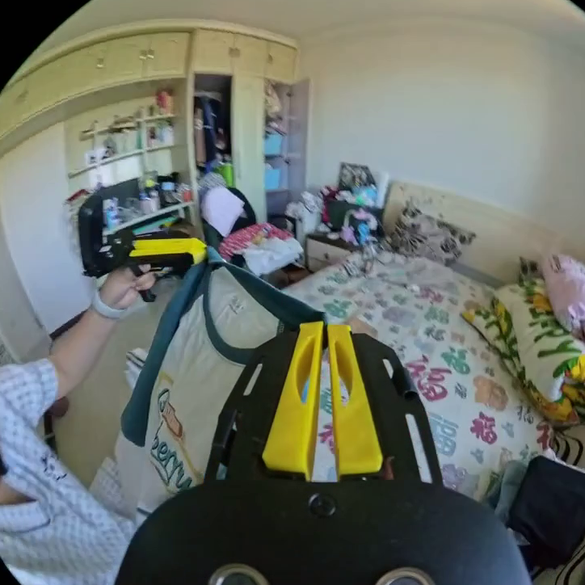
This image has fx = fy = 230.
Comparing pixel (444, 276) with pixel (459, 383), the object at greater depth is pixel (444, 276).
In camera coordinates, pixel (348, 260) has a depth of 6.0 feet.
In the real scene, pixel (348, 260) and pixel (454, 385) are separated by 4.2 feet, point to point.
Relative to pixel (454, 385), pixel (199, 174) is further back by 5.2 feet.
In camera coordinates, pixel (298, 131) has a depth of 8.5 feet.
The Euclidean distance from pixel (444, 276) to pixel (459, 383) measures 3.2 feet.
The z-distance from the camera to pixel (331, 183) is 8.3 feet.
